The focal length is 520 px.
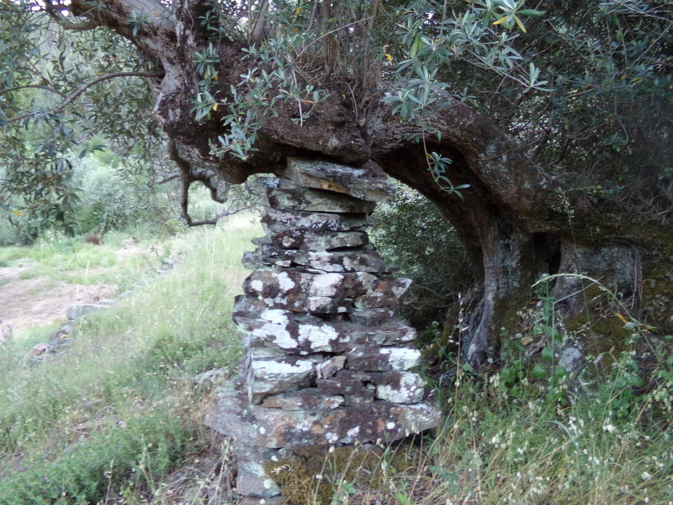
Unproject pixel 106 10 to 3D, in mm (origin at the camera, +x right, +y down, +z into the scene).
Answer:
(-1593, -1677, 3594)

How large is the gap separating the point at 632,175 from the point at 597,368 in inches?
59.5

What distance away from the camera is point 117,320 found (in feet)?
26.2

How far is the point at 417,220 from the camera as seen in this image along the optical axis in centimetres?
584

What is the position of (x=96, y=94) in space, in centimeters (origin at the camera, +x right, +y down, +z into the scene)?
(-215, -141, 464)

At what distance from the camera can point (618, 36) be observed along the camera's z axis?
3.43 metres

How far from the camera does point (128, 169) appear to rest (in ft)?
21.1

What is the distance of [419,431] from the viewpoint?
327 cm

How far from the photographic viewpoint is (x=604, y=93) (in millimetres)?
3711

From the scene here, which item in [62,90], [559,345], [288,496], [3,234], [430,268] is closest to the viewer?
[288,496]

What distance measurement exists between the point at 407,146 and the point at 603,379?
6.98 feet

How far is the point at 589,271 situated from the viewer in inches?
156

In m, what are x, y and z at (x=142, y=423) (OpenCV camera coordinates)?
(-1.53, 1.35, 4.10)

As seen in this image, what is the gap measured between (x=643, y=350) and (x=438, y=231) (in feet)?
8.14

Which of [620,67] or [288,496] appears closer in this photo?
[288,496]

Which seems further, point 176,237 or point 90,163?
point 90,163

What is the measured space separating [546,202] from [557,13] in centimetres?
169

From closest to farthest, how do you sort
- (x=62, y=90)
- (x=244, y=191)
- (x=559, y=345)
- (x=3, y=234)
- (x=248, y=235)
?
1. (x=559, y=345)
2. (x=62, y=90)
3. (x=244, y=191)
4. (x=248, y=235)
5. (x=3, y=234)

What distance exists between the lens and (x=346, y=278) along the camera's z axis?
3.39 meters

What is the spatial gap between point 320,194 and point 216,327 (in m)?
3.72

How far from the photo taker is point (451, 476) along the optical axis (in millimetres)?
2846

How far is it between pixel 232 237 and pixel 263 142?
8.65 meters

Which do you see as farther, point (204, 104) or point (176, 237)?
point (176, 237)
